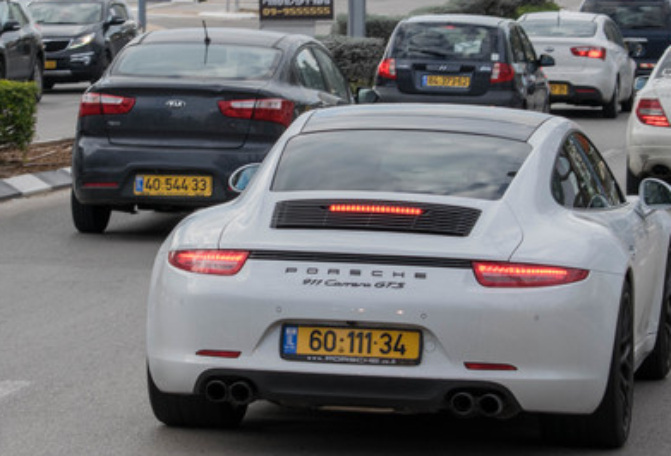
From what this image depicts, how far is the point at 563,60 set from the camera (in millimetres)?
28170

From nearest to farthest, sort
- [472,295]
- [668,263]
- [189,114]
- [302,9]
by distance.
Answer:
[472,295] < [668,263] < [189,114] < [302,9]

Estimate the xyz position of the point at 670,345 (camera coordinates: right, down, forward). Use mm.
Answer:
(1695, 596, 9423)

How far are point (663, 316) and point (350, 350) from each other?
2.65 m

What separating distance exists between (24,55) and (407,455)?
2322 cm

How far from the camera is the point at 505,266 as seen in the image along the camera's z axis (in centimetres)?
706

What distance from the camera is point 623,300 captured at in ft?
25.0

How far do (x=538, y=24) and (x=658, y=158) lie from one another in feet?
38.4

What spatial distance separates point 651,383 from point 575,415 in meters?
1.97

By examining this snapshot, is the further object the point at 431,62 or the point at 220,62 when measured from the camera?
the point at 431,62

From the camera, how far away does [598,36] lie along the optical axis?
2832cm

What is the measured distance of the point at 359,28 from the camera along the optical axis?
114 feet

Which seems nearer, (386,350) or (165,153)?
(386,350)

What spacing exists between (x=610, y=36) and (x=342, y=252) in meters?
22.5

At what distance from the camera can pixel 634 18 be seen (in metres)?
32.7

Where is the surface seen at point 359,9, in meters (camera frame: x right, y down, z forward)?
(0.45, -4.08, 34.66)

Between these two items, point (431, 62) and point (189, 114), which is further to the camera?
point (431, 62)

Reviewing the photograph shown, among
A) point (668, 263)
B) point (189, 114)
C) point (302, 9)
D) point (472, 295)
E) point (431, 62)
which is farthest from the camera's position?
point (302, 9)

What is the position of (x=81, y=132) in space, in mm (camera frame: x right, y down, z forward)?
(-1956, -734, 14378)

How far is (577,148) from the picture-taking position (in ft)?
27.7

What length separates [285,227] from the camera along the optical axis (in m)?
7.33

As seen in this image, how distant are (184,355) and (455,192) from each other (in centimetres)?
126

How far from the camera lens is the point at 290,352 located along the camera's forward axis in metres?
7.16
